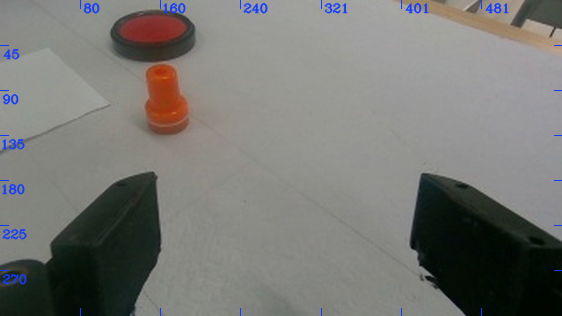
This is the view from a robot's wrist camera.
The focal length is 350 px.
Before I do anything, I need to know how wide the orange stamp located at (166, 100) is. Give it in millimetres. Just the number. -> 22
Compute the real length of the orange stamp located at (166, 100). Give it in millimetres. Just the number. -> 41
